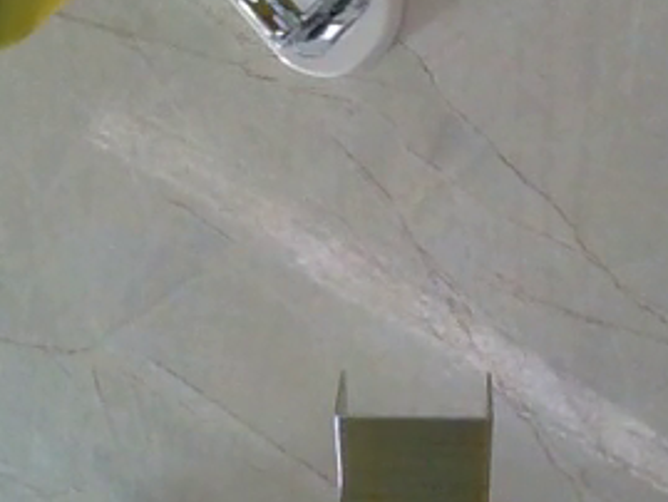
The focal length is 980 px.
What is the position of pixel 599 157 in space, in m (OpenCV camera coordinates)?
(0.048, -0.017, 0.174)

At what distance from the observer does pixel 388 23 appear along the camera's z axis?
0.593 ft

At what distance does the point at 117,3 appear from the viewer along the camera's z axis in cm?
20.6

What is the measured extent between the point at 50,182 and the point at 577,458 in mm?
130

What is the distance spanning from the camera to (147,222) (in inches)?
8.61

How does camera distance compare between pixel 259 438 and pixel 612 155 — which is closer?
pixel 612 155

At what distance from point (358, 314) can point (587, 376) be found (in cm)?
4.8

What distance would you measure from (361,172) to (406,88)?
2.0 centimetres

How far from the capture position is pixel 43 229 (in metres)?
0.231

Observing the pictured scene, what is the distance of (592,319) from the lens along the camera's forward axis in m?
0.183

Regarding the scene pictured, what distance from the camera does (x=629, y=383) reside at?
18.3 cm

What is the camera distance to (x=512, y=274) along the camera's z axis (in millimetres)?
187

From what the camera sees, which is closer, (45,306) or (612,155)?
(612,155)

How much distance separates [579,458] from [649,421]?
16mm

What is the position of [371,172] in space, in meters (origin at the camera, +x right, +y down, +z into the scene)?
(0.008, -0.016, 0.193)

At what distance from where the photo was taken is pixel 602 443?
0.619 ft

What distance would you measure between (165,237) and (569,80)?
0.096 meters

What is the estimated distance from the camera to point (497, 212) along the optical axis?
0.185 metres

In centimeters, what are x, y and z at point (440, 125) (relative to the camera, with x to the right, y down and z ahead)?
(2.0, -2.4, 18.4)

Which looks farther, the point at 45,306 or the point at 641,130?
the point at 45,306

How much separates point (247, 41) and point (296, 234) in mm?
41
